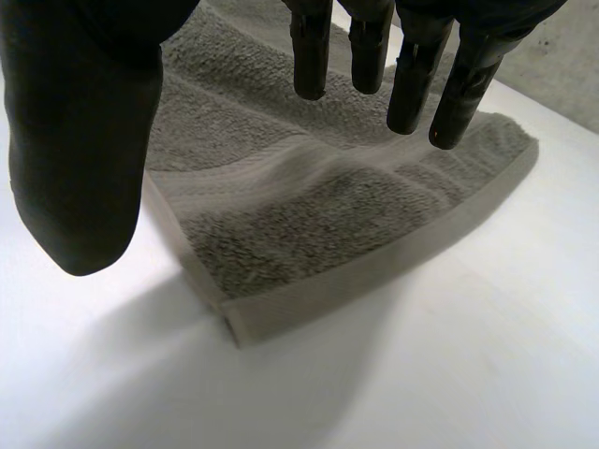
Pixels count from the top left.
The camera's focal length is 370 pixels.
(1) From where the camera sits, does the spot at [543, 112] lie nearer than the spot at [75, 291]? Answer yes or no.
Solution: No
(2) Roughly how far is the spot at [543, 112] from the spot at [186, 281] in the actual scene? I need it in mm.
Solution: 626
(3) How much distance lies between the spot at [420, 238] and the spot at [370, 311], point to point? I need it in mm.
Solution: 67
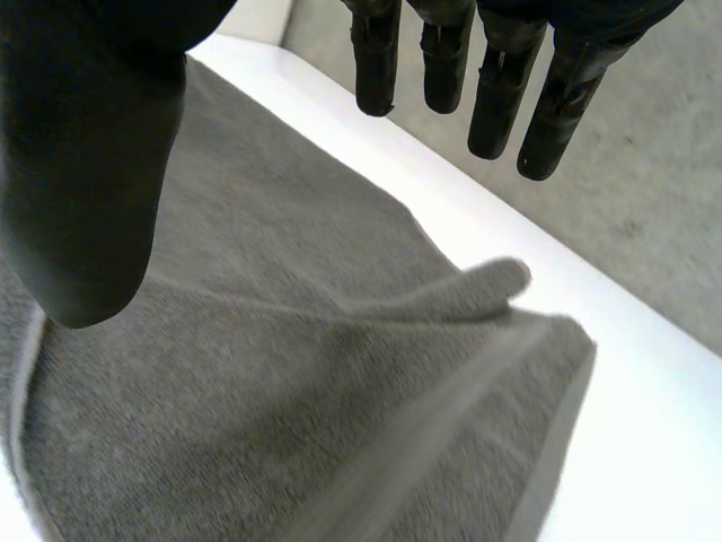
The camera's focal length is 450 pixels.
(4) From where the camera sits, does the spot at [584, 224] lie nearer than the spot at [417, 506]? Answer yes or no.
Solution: No
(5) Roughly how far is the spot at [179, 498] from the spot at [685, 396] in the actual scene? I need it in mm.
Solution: 494
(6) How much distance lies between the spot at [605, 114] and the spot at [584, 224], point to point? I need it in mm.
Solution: 155
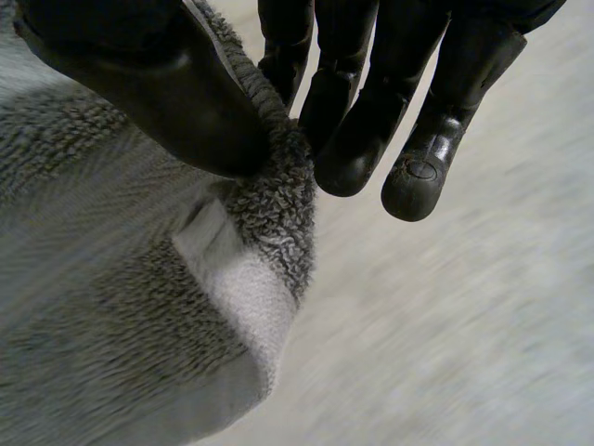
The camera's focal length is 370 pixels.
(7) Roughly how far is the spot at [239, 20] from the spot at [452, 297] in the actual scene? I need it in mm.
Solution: 599
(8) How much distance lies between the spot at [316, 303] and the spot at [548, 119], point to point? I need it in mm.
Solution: 543
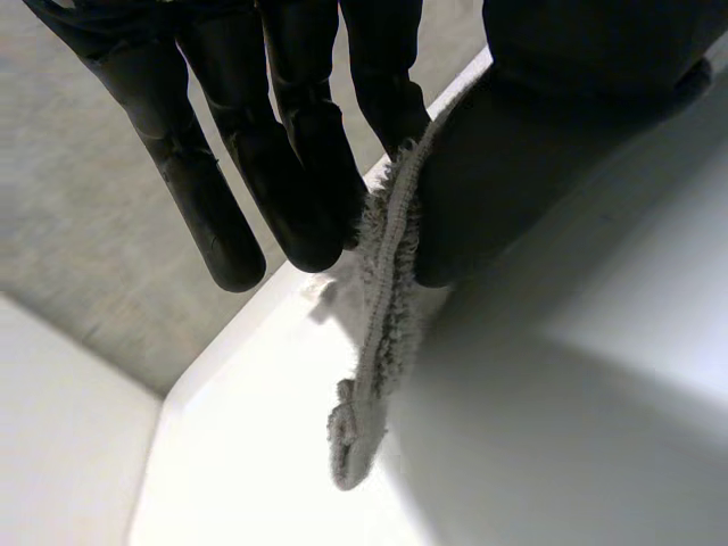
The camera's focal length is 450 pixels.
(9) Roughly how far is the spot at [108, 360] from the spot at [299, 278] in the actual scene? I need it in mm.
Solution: 323
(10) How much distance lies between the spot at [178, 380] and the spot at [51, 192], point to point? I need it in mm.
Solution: 310
